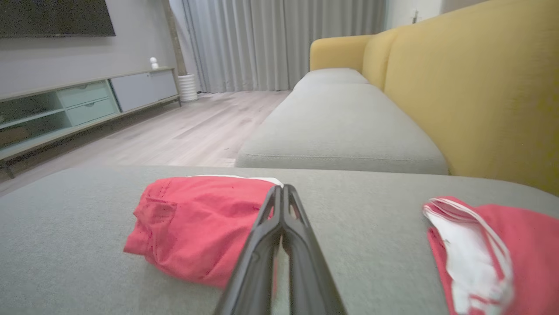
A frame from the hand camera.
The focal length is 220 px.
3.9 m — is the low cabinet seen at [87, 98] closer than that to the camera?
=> Yes.
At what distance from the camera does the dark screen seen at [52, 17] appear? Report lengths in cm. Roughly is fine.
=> 160 cm.
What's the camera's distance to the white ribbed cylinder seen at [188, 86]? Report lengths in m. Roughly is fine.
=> 3.02 m.
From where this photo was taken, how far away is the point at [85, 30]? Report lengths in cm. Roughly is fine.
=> 186 cm.
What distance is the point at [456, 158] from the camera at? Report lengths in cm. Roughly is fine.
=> 50 cm.
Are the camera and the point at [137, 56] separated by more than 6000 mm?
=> No.
